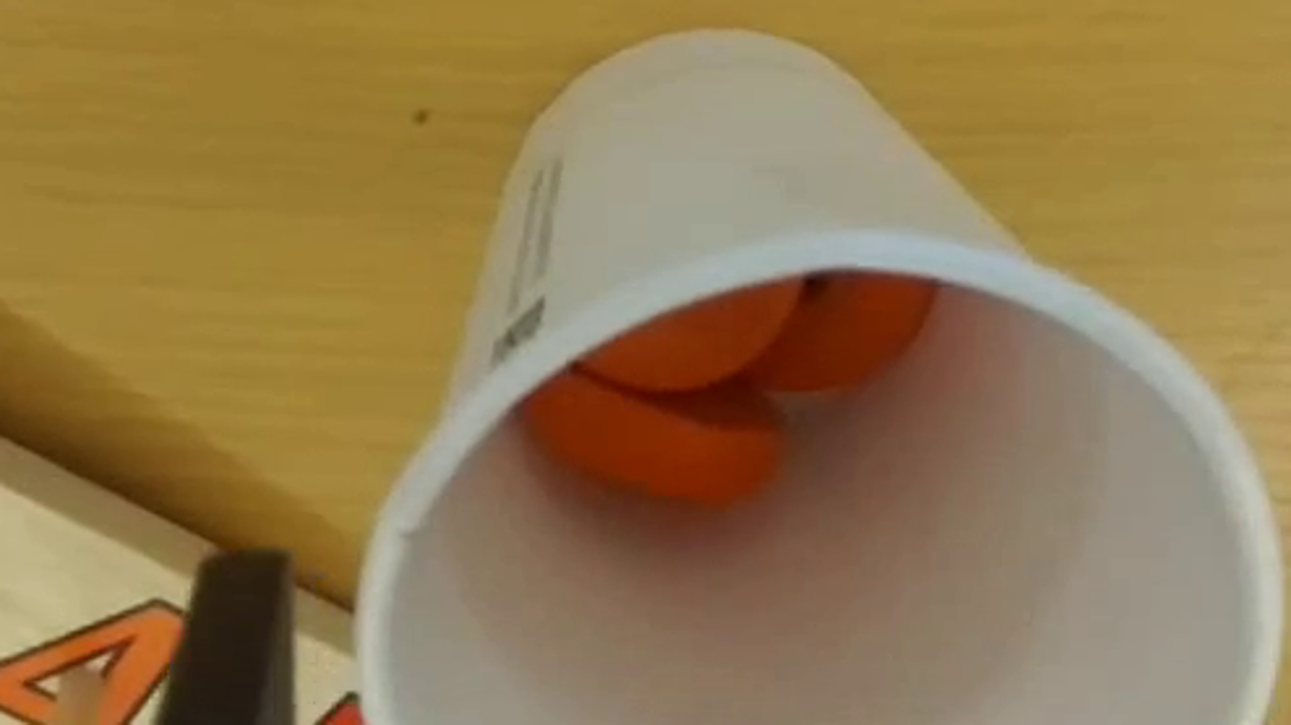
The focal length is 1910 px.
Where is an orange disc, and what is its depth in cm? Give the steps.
Pixel: (713, 345)
Edge pixels: (609, 379), (792, 311)
Apparent size = √((792 - 609)² + (379 - 311)²) = 195 px
Physical size ≈ 2.6 cm
Distance = focal length · physical size / apparent size = 1910 · 2.6 / 195 = 25.5 cm
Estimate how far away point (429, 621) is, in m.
0.197
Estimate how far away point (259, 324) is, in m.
0.286
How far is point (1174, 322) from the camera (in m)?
0.284
